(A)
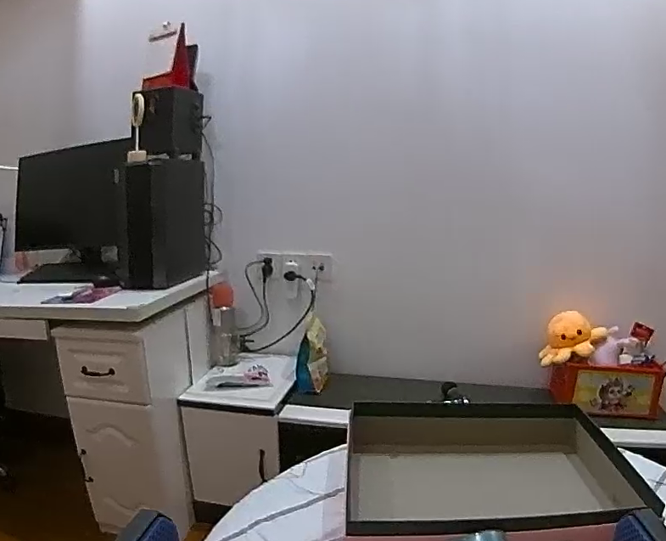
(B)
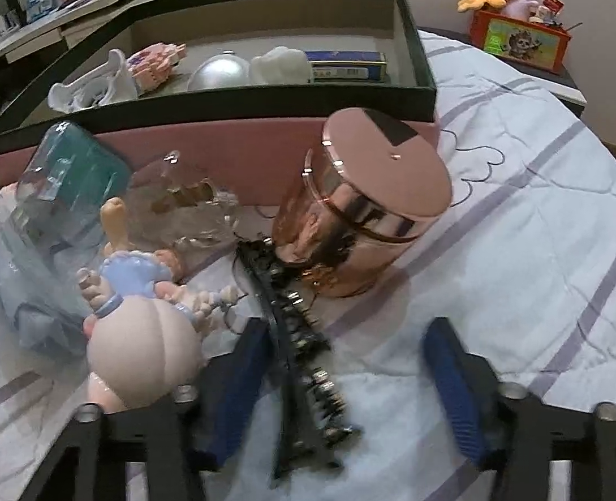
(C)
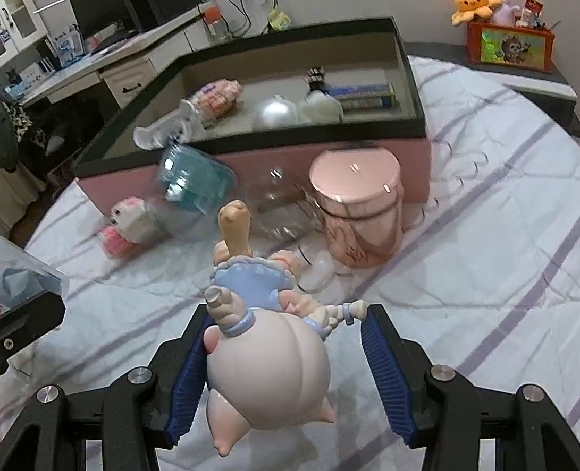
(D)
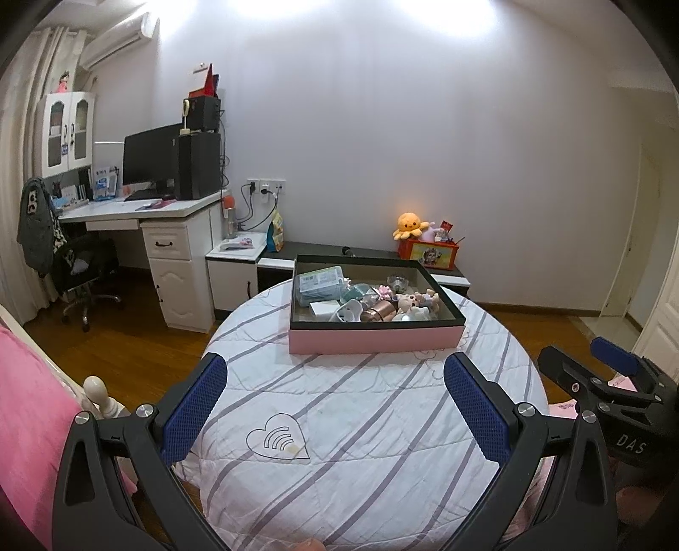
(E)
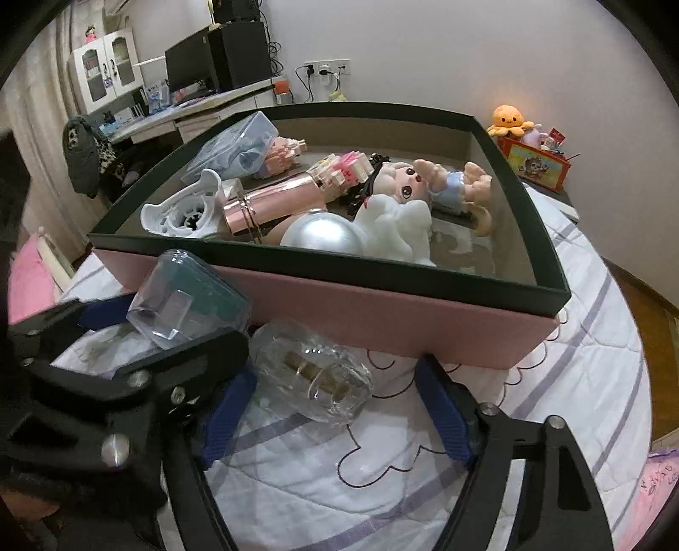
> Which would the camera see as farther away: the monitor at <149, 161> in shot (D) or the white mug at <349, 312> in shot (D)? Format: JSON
{"estimate": "monitor"}
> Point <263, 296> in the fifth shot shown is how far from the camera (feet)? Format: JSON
{"estimate_ft": 0.3}
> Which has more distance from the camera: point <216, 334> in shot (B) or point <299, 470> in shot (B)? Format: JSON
{"estimate": "point <216, 334> in shot (B)"}
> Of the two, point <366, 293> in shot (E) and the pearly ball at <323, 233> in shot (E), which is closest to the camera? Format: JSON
{"estimate": "point <366, 293> in shot (E)"}
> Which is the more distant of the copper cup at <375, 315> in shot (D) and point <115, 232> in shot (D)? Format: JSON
{"estimate": "point <115, 232> in shot (D)"}
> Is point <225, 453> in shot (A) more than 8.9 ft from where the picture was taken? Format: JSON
{"estimate": false}
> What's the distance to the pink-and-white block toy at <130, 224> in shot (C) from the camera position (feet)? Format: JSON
{"estimate_ft": 0.7}
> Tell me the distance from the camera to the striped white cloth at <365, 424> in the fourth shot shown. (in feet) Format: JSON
{"estimate_ft": 0.9}
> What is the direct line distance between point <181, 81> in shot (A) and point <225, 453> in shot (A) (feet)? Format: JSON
{"estimate_ft": 3.6}
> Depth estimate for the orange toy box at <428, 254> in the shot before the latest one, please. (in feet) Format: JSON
{"estimate_ft": 4.7}
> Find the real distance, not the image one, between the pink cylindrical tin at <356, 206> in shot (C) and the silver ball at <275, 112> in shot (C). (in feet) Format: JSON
{"estimate_ft": 0.4}
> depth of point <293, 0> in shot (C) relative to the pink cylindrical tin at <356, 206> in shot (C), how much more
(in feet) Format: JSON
{"estimate_ft": 3.3}
